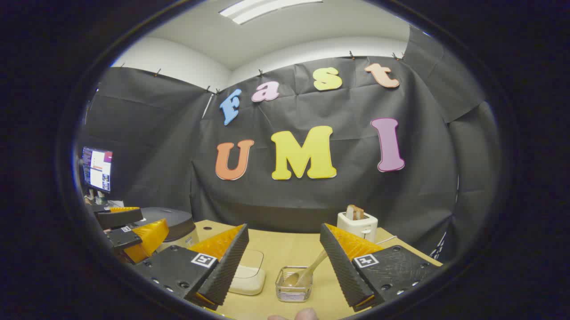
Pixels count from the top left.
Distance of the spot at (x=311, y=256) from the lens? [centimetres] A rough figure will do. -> 47 centimetres
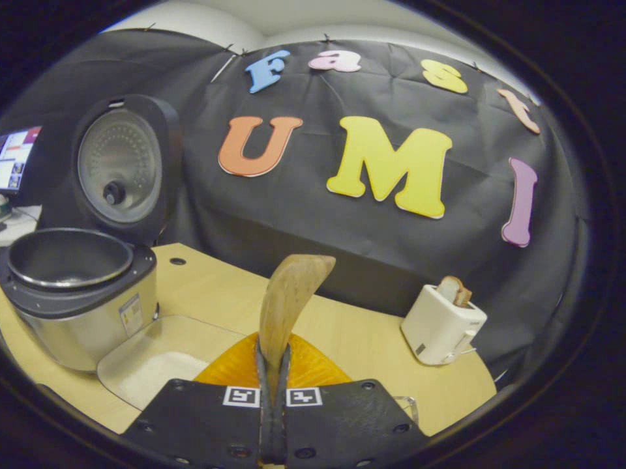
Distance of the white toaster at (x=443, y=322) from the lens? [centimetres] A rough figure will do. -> 35 centimetres
